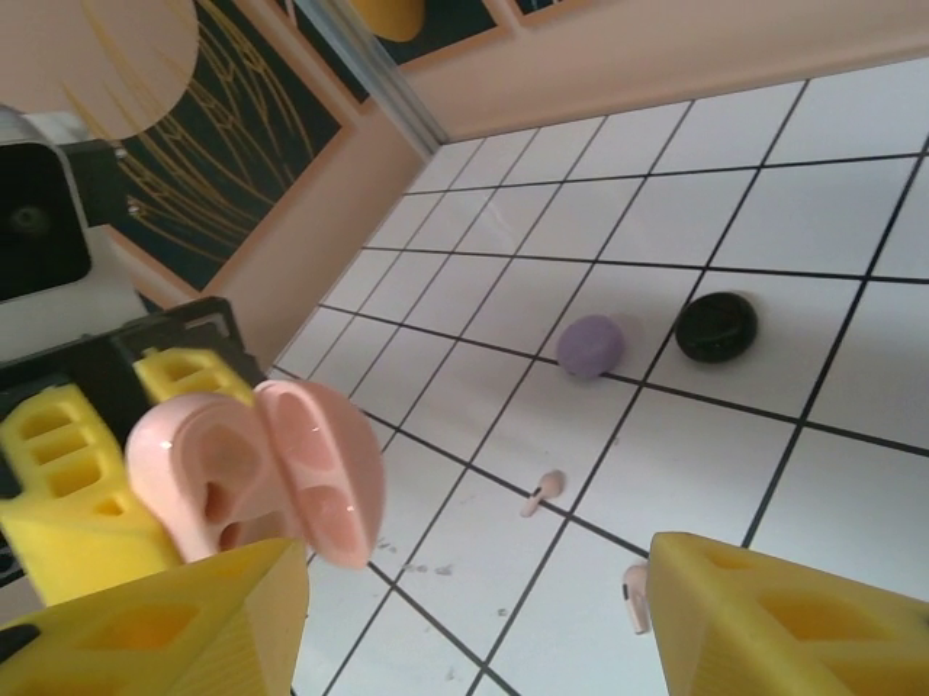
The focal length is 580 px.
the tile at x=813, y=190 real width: 9.1 centimeters.
